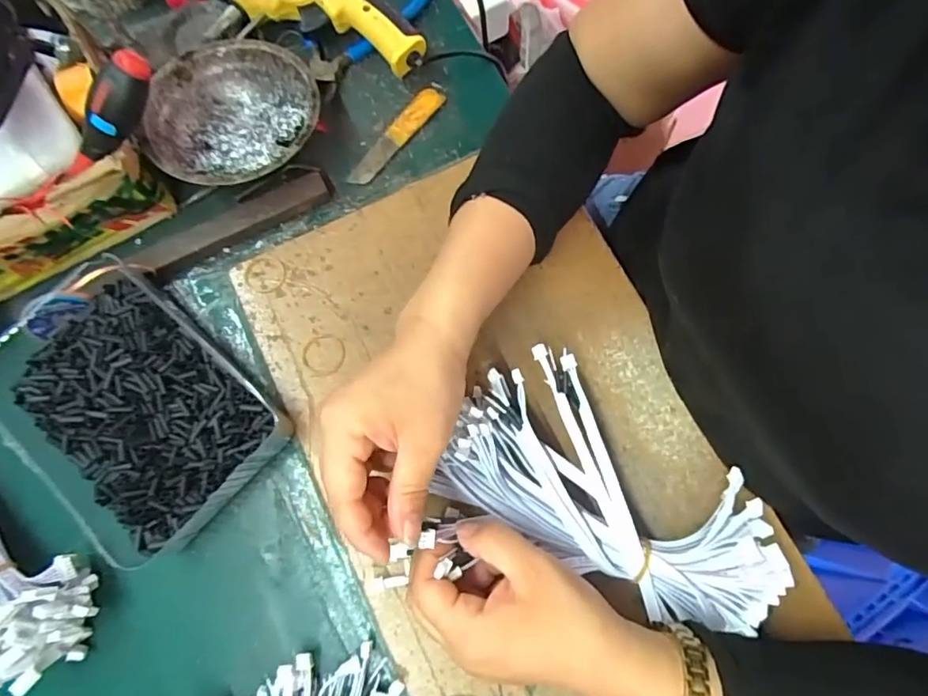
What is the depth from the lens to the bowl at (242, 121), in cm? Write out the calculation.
Edges: (144, 112), (320, 112)
Actual span across the view ≈ 13.1 cm
Span in pixels = 320 - 144 = 176 px
Focal length ≈ 530 px
Depth = focal length × actual span / span in pixels = 530 × 13.1 / 176 = 39.4 cm
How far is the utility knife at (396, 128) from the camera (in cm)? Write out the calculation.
Edges: (441, 87), (351, 183)
Actual span across the view ≈ 10.2 cm
Span in pixels = √((441 - 351)² + (183 - 87)²) = 132 px
Depth = focal length × actual span / span in pixels = 530 × 10.2 / 132 = 41.0 cm
